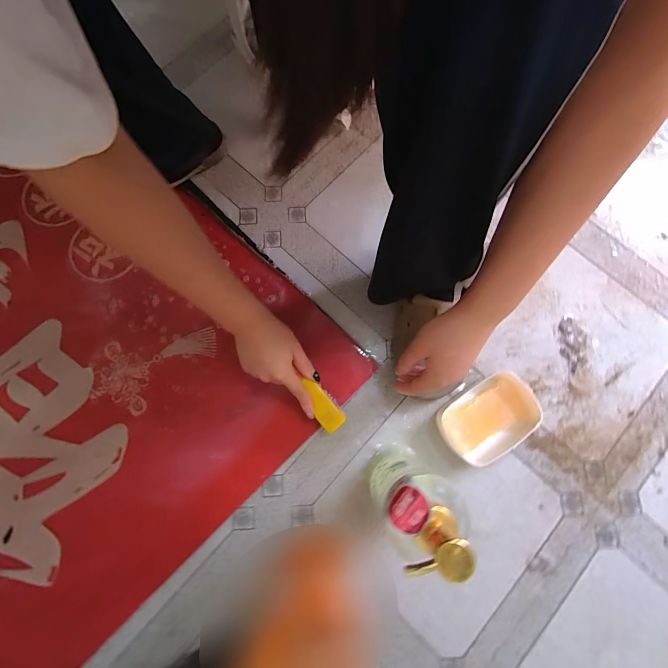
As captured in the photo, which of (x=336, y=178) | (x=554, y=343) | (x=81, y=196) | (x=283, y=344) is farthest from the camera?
(x=336, y=178)

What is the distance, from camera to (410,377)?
0.38 metres

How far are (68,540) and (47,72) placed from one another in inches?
19.85

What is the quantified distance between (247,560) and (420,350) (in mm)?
342

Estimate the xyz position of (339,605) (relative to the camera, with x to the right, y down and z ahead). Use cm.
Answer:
(0.7, 33.5, 38.6)

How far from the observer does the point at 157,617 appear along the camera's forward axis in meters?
0.38

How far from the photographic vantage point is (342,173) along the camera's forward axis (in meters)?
0.50

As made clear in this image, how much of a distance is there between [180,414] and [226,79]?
0.56m

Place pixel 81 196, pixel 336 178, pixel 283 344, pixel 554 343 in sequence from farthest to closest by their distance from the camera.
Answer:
pixel 336 178, pixel 554 343, pixel 283 344, pixel 81 196

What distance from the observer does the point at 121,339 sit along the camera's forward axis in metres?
0.45

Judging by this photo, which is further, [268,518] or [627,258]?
[627,258]

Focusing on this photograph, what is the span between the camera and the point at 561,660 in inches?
15.11

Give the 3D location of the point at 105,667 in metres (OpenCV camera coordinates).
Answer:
(-0.274, 0.400, 0.376)

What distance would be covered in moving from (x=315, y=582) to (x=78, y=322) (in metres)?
0.48

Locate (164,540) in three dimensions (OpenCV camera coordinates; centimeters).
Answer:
(-21.5, 26.2, 39.6)

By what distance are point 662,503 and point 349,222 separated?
0.57m

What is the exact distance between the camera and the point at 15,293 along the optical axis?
1.515 ft

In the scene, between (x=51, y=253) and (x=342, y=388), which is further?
(x=51, y=253)

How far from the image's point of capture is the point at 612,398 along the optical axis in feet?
1.44

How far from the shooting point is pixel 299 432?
423mm

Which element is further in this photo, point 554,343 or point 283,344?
point 554,343

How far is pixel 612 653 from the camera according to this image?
15.04 inches

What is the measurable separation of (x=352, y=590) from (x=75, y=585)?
0.35 metres
